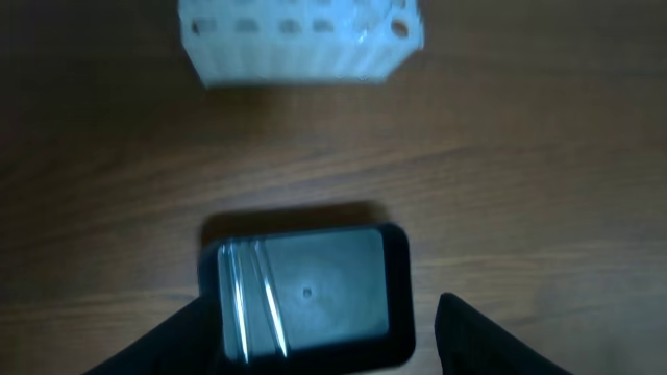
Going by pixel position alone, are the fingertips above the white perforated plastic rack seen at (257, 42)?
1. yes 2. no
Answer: 2.
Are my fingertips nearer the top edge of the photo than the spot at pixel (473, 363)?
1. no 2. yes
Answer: 2.
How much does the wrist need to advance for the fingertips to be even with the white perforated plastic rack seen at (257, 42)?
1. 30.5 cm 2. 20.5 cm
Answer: 2.
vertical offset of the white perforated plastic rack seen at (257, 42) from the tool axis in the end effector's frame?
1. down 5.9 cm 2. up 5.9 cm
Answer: 2.
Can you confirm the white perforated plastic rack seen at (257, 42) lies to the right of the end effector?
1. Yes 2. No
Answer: 2.
